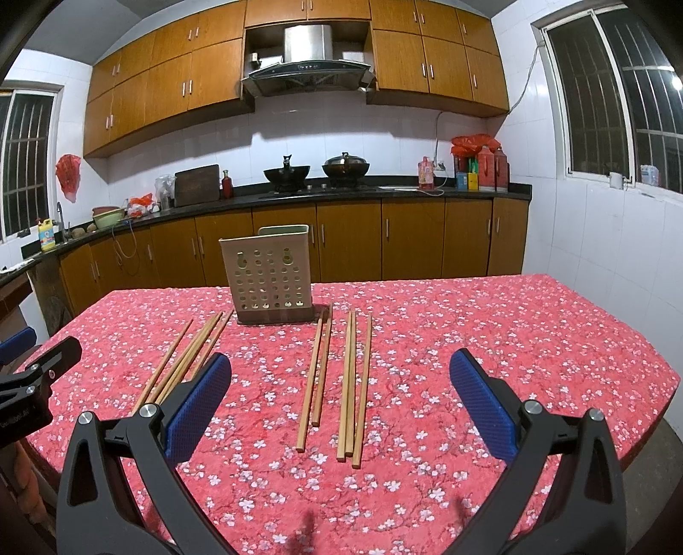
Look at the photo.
How far away does pixel (278,446) sit from the point where this was shot, in feet? Answer: The camera is 0.6 ft from pixel (278,446).
checking depth order, pixel (209,295) or pixel (218,228) nearer the camera? Answer: Pixel (209,295) is the nearer one.
How much farther than pixel (190,400) is pixel (214,203) from the camera, in feet? Answer: Approximately 5.1 ft.
What is the depth value of pixel (529,212), in feet? Answer: Depth: 5.1 ft.
From this vantage point, how far off is pixel (491,244), in feet? Answer: It's about 5.3 ft away.
